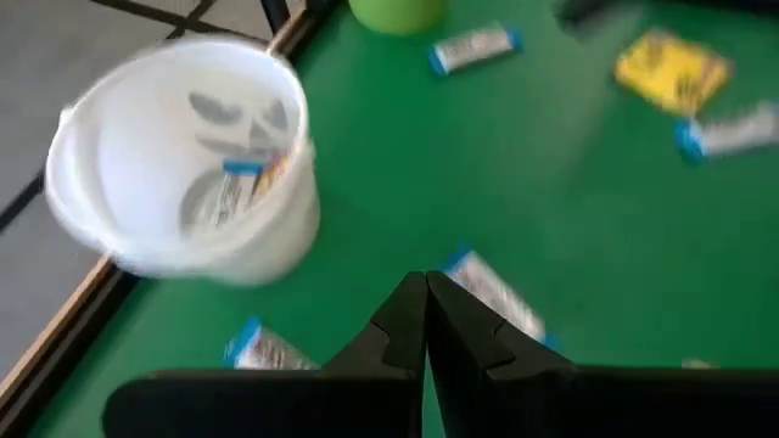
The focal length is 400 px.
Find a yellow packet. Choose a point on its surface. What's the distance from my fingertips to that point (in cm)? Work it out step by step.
Where the fingertips would meet: at (428, 291), depth: about 11.0 cm
Yellow packet: at (670, 68), depth: about 35.2 cm
Ahead = object depth - fingertip depth = 35.2 - 11.0 = 24.2 cm
Right of the fingertips: about 24.1 cm
Down from the fingertips: about -15.8 cm
Distance = sqrt(ahead^2 + right^2 + down^2) = sqrt(24.2^2 + 24.1^2 + (-15.8)^2) = 37.6 cm
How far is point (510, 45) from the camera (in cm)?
37.7
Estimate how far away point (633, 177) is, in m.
0.314
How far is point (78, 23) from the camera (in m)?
1.860
